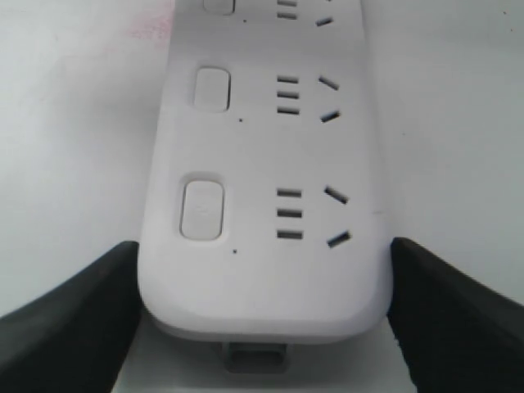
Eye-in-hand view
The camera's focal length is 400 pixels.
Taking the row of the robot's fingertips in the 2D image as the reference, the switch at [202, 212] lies above it.
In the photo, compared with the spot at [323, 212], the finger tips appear lower.
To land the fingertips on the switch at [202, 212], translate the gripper 1.7 cm to the left, 2.7 cm up and 0.7 cm back.
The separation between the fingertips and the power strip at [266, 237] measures 2.4 cm.
